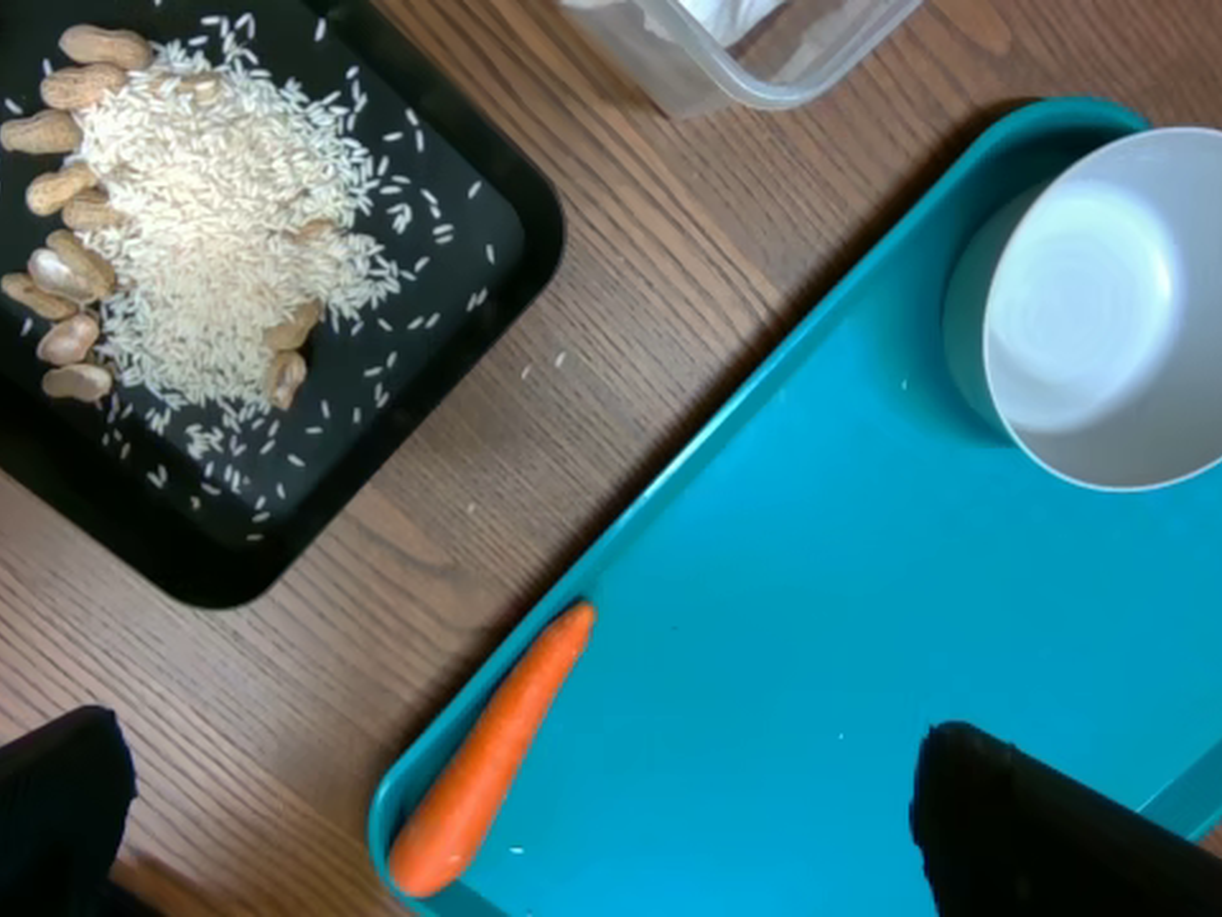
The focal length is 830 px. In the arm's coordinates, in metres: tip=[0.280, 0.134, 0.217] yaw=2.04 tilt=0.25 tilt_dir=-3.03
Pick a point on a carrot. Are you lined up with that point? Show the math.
Carrot: at (439, 839)
Where the gripper would land: (467, 419)
Error right in the picture: about -0.012 m
Error up in the picture: about -0.161 m
Picture right, in the arm's axes = (cos(yaw), sin(yaw)) = (cos(2.04), sin(2.04)) = (-0.452, 0.892)
Picture up, in the arm's axes = (-sin(yaw), cos(yaw)) = (-0.892, -0.452)
Move = error right * picture right + error up * picture up = -0.012 * (-0.452, 0.892) + (-0.161) * (-0.892, -0.452) = (0.149, 0.062) m
Goal = tip + move = (0.280, 0.134) + (0.149, 0.062) = (0.429, 0.196) m
Length of the move = sqrt(0.149^2 + 0.062^2) = 0.161 m
Lined up (within 0.02 m)? 0.161 >= 0.02, so no
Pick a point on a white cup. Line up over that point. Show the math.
White cup: at (1136, 291)
Where the gripper would land: (467, 419)
Error right in the picture: about 0.256 m
Error up in the picture: about 0.051 m
Picture right, in the arm's axes = (cos(yaw), sin(yaw)) = (cos(2.04), sin(2.04)) = (-0.452, 0.892)
Picture up, in the arm's axes = (-sin(yaw), cos(yaw)) = (-0.892, -0.452)
Move = error right * picture right + error up * picture up = 0.256 * (-0.452, 0.892) + 0.051 * (-0.892, -0.452) = (-0.161, 0.205) m
Goal = tip + move = (0.280, 0.134) + (-0.161, 0.205) = (0.119, 0.339) m
Length of the move = sqrt((-0.161)^2 + 0.205^2) = 0.261 m
Lined up already (within 0.02 m)? 0.261 >= 0.02, so no
